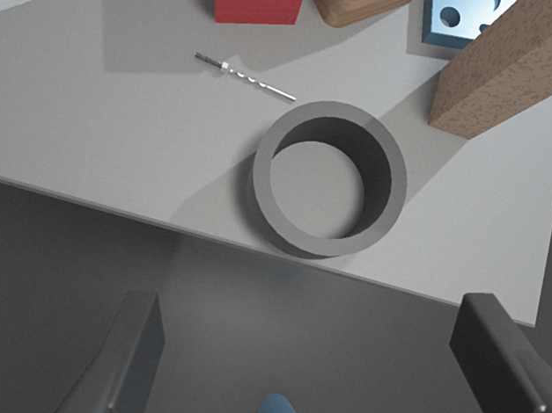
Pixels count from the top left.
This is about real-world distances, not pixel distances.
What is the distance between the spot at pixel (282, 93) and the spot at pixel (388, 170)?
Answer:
10 centimeters
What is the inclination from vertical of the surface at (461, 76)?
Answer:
0 deg
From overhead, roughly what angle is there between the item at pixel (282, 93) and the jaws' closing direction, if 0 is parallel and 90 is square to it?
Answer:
22 deg
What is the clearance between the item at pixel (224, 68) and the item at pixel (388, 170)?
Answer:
6 centimeters
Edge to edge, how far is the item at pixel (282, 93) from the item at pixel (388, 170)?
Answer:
2 centimeters
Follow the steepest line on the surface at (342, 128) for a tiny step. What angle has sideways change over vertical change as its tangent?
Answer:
0 deg
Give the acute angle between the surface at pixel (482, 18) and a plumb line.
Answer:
89 deg
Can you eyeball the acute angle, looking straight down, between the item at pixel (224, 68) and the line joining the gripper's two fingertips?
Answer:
21 deg
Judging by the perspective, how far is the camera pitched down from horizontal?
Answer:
77 deg
